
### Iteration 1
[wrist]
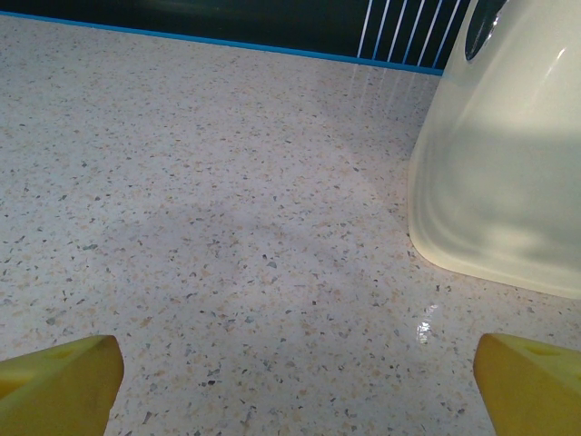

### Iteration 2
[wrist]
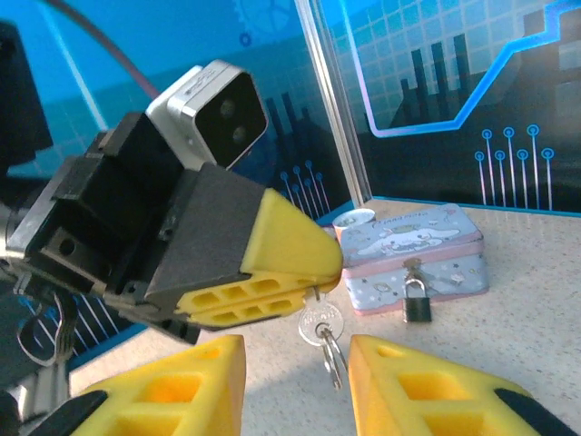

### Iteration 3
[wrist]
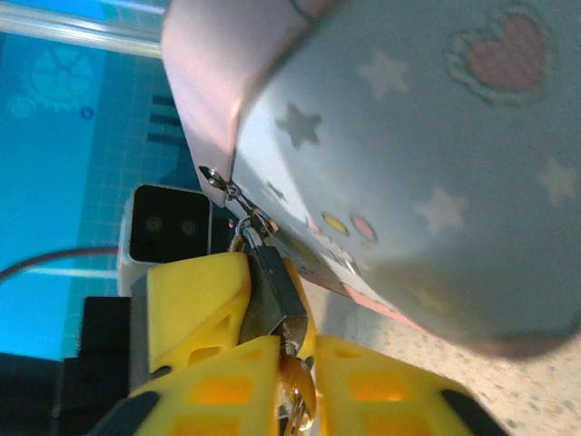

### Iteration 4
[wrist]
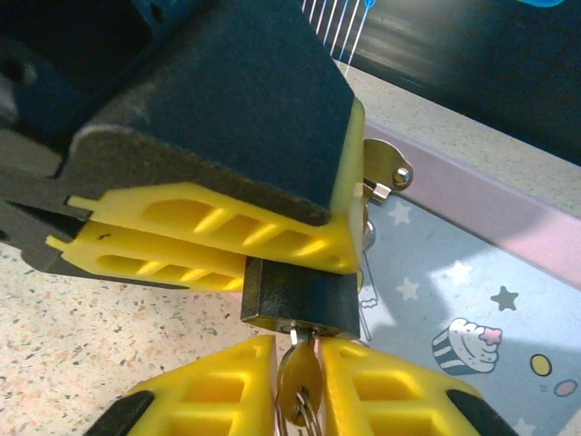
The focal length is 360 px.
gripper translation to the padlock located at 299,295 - 0.00 m to the right, 0.02 m up, 0.00 m back
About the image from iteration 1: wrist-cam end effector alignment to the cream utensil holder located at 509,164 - 0.09 m to the right, 0.03 m up
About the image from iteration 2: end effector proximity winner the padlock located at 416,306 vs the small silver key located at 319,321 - the small silver key
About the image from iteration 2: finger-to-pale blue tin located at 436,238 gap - 0.39 m
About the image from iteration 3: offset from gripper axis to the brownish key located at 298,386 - 0.00 m to the right, 0.01 m down
